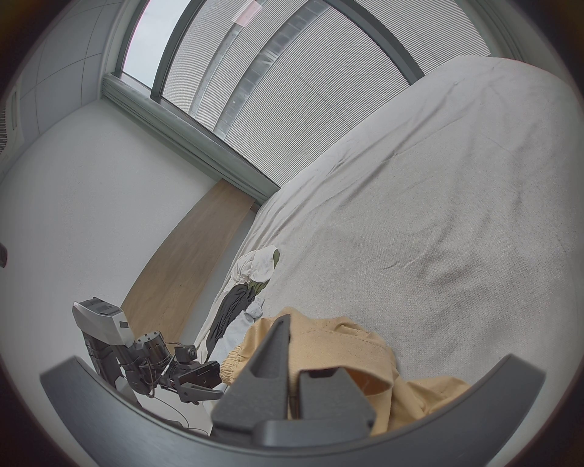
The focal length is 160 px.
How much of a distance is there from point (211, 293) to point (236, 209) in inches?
28.34

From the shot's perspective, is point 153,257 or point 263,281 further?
point 153,257

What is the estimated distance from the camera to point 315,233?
457 mm

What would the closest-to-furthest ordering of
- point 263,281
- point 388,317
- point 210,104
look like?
1. point 388,317
2. point 263,281
3. point 210,104

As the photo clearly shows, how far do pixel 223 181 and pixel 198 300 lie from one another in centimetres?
104.0

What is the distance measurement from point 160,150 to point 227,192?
2.661 feet

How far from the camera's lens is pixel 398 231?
24.1 cm

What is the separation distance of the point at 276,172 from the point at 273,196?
22.7 centimetres

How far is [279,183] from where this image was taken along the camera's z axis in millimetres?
1419

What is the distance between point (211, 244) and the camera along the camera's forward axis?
107.3cm

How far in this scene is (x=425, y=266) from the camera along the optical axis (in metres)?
0.17

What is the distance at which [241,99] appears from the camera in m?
0.95

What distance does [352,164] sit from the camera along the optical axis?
1.738ft

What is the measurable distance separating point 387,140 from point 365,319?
0.53 metres

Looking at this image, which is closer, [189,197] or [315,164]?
[315,164]

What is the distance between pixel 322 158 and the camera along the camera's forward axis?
35.54 inches

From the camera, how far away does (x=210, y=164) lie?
1.24 meters

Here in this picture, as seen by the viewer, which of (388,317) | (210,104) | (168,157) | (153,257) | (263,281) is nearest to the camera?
(388,317)

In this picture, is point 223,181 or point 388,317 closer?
point 388,317

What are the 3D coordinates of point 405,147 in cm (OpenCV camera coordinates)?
(30.8, -23.6, 33.4)

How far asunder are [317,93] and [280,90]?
10.33 inches

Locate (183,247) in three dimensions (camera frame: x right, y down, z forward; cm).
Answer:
(-73.0, 8.8, 94.0)

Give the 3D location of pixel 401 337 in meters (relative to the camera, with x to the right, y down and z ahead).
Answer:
(0.137, 0.128, 0.149)
